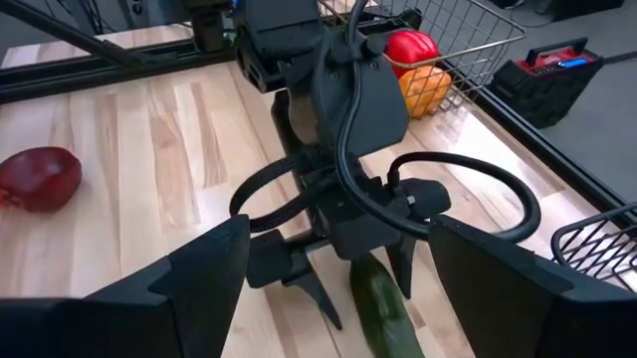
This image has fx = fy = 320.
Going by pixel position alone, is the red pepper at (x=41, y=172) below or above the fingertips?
In the picture, the red pepper at (x=41, y=172) is above the fingertips.
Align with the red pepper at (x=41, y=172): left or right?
Hmm, left.
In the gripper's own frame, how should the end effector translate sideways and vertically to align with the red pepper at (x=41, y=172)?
The gripper should go 310 mm left and 61 mm down.
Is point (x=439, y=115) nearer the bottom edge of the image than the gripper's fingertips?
No.
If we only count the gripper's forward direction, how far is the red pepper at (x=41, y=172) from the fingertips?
About 230 mm along the axis.
